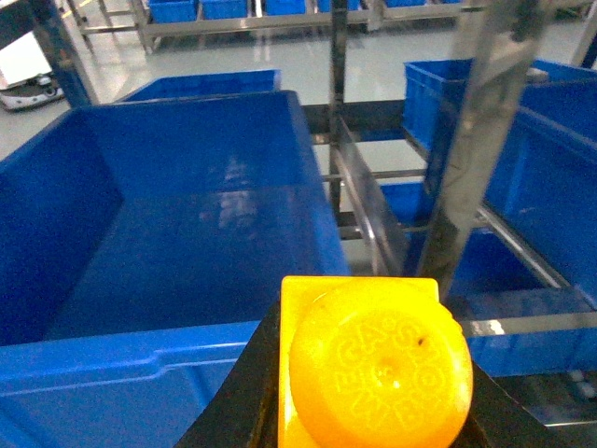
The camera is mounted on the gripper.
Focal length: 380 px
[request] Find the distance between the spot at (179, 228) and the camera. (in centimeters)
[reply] The estimated depth of the spot at (179, 228) from the camera is 60 cm.
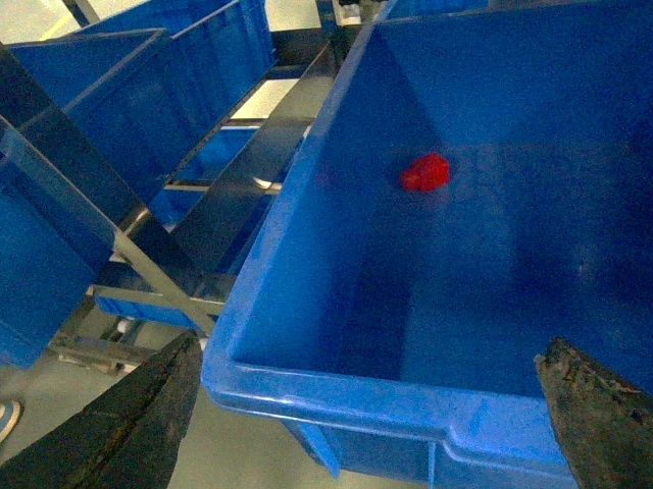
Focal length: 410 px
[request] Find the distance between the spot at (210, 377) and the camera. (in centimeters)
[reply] The estimated depth of the spot at (210, 377) from the camera is 19 cm.
